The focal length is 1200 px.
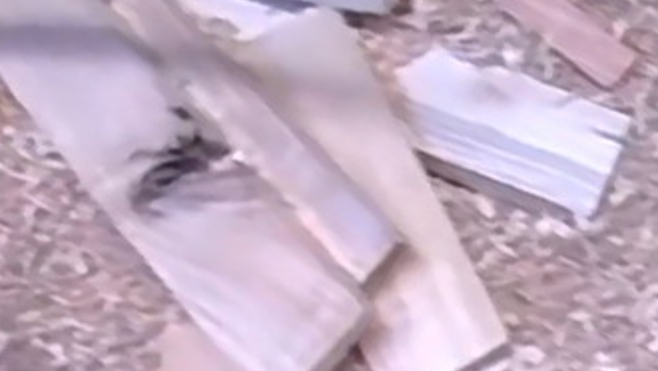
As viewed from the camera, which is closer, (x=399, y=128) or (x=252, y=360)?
(x=252, y=360)

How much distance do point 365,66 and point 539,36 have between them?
4.27 inches

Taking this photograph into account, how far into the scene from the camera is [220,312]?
2.072ft

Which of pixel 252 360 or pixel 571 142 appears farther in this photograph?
pixel 571 142

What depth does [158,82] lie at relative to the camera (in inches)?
26.83

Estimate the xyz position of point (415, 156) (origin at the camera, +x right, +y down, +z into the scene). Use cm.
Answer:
(5.0, -1.6, 68.4)

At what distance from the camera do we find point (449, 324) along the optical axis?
63.4 centimetres

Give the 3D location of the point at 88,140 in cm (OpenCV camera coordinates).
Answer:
(-13.7, -2.5, 70.0)

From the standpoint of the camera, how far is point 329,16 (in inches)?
28.27

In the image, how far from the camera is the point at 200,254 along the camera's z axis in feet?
2.103

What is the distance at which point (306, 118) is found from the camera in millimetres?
682

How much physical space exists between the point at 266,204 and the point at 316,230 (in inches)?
1.17

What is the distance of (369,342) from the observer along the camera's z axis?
640mm

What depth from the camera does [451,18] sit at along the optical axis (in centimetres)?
72.8

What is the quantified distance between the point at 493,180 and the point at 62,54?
0.862 ft

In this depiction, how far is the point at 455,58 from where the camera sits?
0.721 meters

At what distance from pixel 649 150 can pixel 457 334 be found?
6.42 inches

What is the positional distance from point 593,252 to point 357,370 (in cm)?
14.5

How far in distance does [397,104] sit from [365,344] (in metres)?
0.150

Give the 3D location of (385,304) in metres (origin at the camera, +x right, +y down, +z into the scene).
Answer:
(0.031, 0.064, 0.646)

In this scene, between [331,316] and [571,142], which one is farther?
[571,142]
